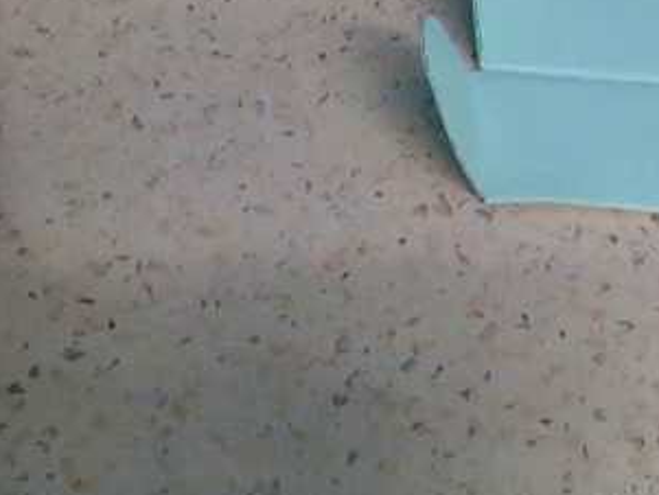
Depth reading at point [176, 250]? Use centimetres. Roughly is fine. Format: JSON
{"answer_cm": 18}
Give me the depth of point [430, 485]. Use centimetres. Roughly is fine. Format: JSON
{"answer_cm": 17}
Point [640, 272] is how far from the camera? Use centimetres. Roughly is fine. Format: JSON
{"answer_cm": 19}
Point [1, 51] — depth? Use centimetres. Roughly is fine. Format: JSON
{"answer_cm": 20}
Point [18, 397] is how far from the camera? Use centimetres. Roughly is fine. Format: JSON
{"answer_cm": 16}
